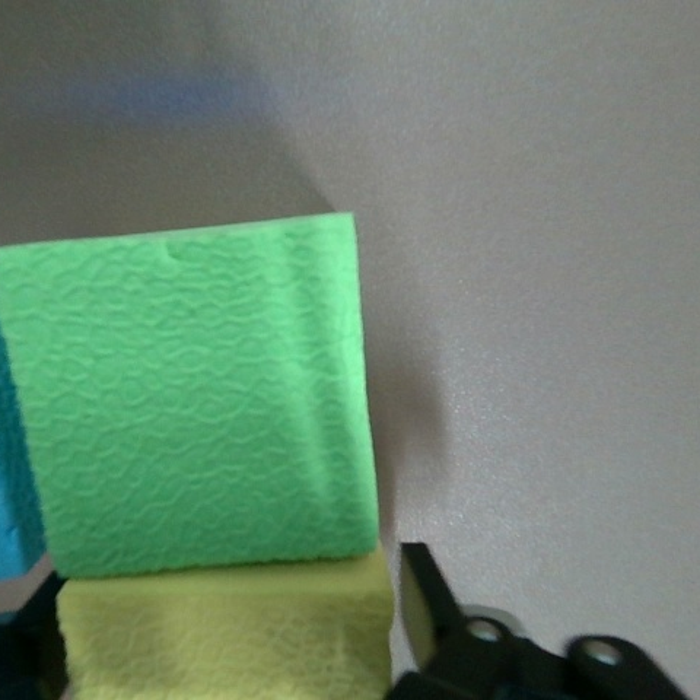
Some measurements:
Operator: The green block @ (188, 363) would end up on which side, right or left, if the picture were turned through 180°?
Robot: right
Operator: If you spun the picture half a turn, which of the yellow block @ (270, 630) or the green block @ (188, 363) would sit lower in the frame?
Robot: the green block
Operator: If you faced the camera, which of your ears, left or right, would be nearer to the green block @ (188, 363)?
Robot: right
